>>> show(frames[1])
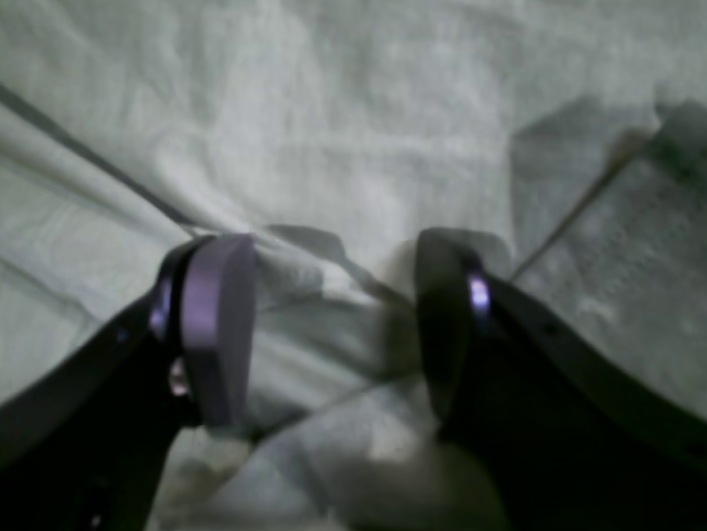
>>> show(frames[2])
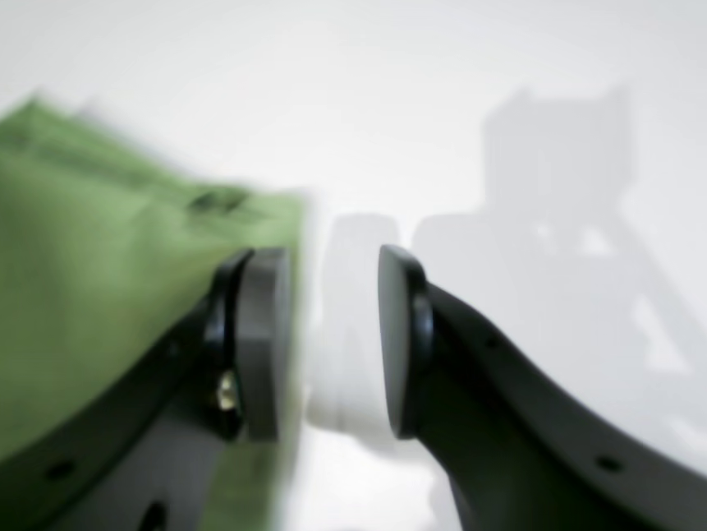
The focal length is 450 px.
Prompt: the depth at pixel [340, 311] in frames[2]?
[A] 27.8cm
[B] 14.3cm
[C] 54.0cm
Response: [B] 14.3cm

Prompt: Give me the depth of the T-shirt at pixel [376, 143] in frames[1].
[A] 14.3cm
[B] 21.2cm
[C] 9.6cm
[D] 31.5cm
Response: [A] 14.3cm

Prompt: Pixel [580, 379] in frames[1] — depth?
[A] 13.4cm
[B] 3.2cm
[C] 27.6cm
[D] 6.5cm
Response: [D] 6.5cm

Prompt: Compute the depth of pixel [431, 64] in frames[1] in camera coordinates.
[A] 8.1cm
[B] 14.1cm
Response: [B] 14.1cm

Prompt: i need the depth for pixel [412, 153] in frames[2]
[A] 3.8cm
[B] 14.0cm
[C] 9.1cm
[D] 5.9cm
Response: [B] 14.0cm

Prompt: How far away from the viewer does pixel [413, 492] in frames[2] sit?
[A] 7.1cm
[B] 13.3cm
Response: [B] 13.3cm

